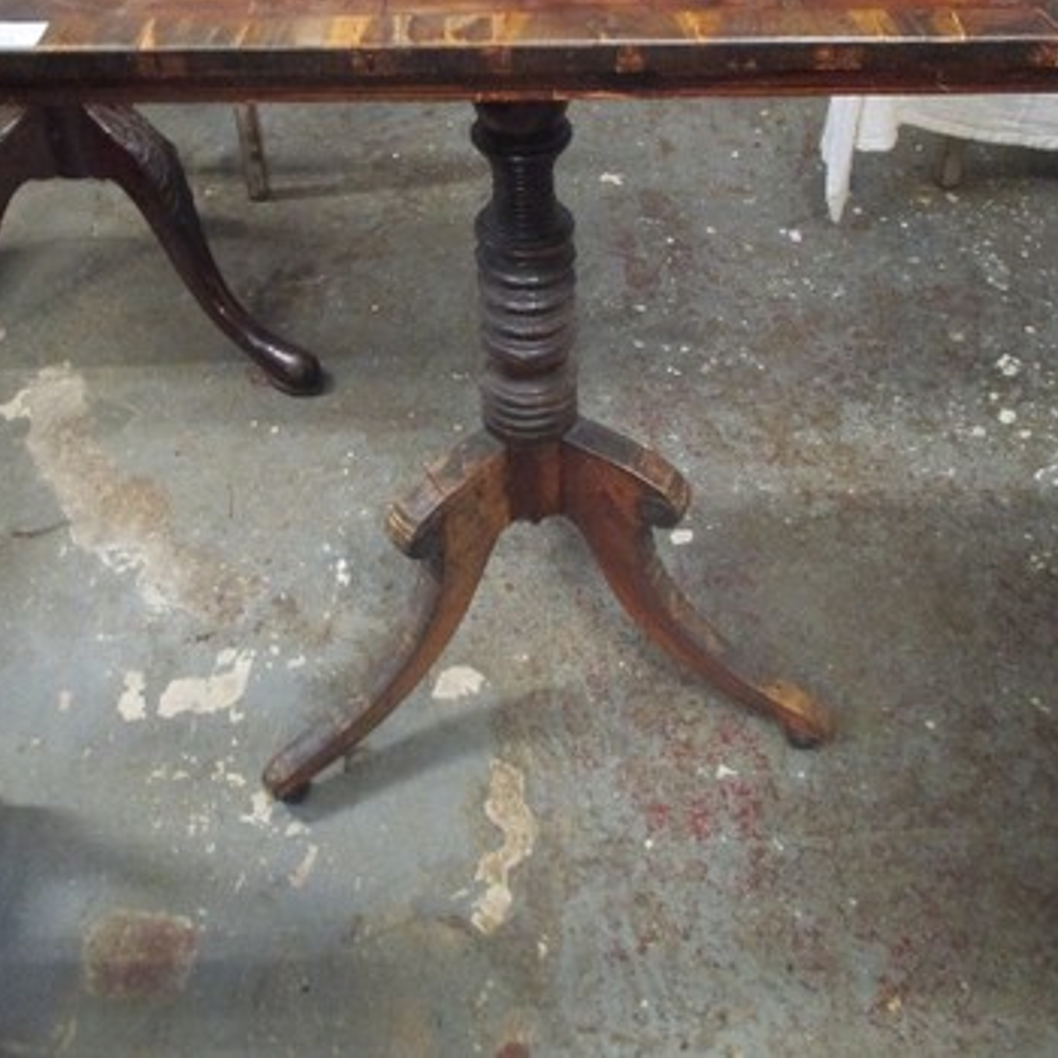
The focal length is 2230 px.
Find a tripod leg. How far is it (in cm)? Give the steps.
Position in the image: (436, 606)
Edges: (294, 799), (500, 445)
Size in the image = √((500 - 294)² + (799 - 445)²) = 410 px
True size ≈ 30.9 cm
Distance from the camera = focal length × true size / size in the image = 2230 × 30.9 / 410 = 168.1 cm
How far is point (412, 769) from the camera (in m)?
1.759
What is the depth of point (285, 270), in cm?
229.9
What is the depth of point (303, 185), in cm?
244.5
